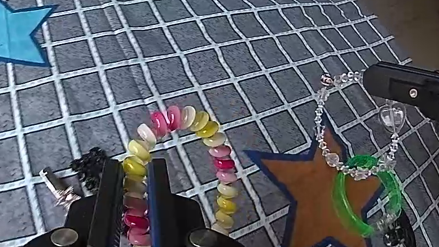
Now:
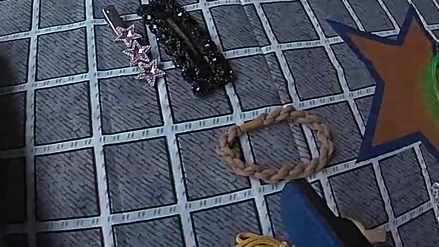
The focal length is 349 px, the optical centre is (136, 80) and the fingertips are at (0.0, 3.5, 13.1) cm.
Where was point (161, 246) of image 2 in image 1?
out of view
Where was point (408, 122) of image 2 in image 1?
[319, 231]
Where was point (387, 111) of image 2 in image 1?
[300, 226]
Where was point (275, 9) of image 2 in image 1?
[196, 148]
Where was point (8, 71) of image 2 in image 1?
out of view
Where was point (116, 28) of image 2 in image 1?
[55, 191]
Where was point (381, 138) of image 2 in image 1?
out of view
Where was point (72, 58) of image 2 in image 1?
[20, 220]
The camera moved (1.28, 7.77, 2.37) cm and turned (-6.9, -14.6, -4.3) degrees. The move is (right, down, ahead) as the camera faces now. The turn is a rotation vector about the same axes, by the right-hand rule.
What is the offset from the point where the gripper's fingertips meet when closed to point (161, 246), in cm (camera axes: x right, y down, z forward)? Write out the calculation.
Same point in image 1: out of view, so can't triangulate
Estimated depth ≈ 15.4 cm
Right of the camera ≈ 1.2 cm
Down from the camera ≈ 7.9 cm
From the fingertips = (right, down, depth) - fingertips = (1.2, 7.9, 15.4) - (0.0, 3.5, 13.1) = (1.2, 4.4, 2.3) cm
If I closed now, would that point be between the fingertips? no
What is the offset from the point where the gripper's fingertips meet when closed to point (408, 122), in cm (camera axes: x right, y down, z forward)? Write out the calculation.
Same point in image 1: (319, 231)
Lens distortion: too large to triangulate
Estimated depth ≈ 17.5 cm
Right of the camera ≈ 17.7 cm
Down from the camera ≈ 2.8 cm
From the fingertips = (right, down, depth) - fingertips = (17.7, 2.8, 17.5) - (0.0, 3.5, 13.1) = (17.7, -0.7, 4.4) cm
If I closed now, would that point be between the fingertips? no
